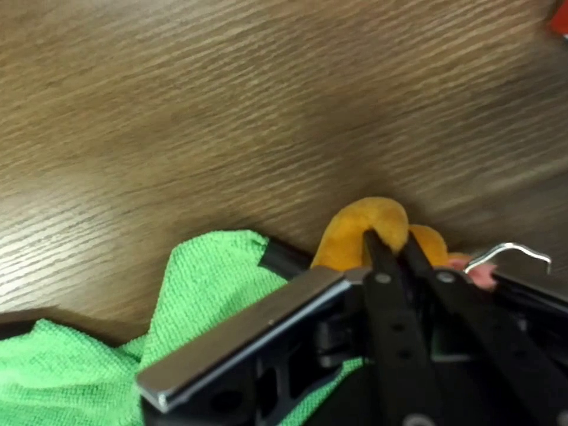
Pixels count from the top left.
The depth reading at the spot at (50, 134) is 0.19 m.
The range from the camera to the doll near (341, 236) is 0.16 m.
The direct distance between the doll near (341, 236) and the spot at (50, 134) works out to 0.13 m.
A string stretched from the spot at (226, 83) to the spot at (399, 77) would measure 0.07 m.
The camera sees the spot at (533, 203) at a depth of 0.18 m.
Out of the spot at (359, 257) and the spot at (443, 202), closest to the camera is the spot at (359, 257).
